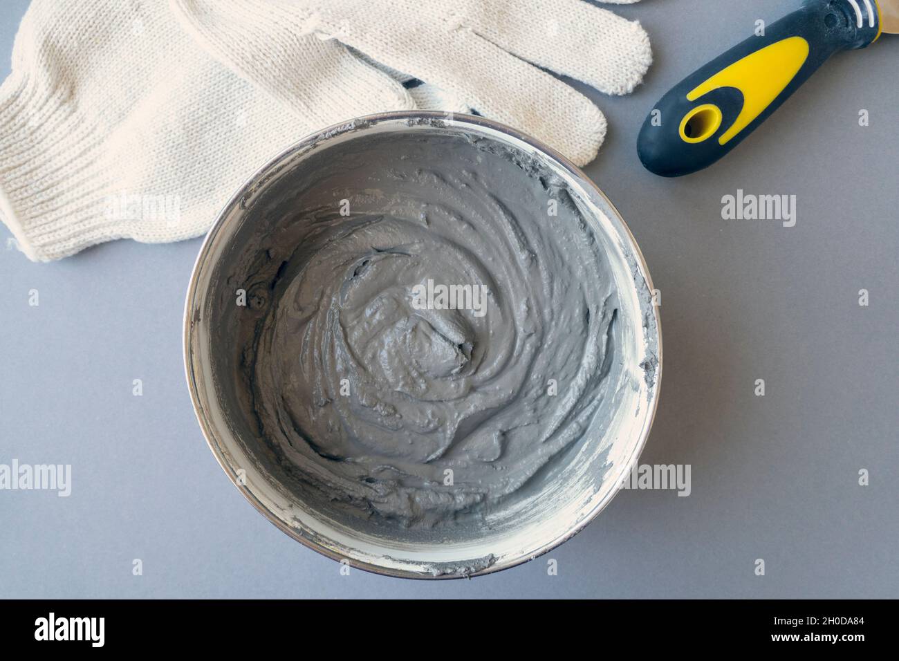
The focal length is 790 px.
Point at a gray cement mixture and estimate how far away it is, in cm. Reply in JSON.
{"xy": [407, 359], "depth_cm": 33.8}
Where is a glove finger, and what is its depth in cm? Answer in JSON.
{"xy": [488, 83], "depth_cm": 35.8}
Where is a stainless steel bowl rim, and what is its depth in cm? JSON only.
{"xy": [335, 132], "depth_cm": 29.6}
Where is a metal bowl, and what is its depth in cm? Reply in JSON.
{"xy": [443, 547], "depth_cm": 32.3}
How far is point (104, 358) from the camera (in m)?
0.370
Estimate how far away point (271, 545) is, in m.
0.368
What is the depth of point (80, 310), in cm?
37.0
